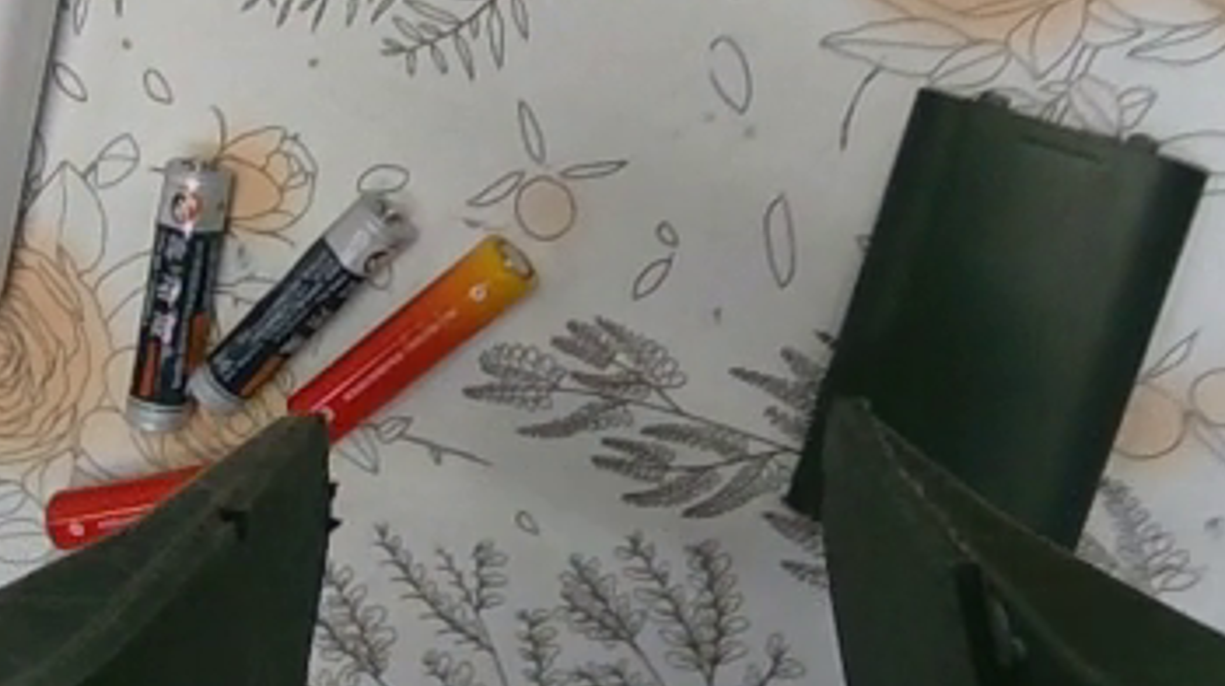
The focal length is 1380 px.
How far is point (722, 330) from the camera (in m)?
0.201
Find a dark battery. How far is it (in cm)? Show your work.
Pixel: (194, 187)
Endpoints: (160, 428), (201, 161)
Size in the image = sqrt((201 - 160)^2 + (428 - 161)^2) = 270 px
Actual size ≈ 4.2 cm
Distance from the camera = focal length * actual size / size in the image = 1380 * 4.2 / 270 = 21.5 cm
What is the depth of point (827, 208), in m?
0.195
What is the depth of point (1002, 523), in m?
0.111
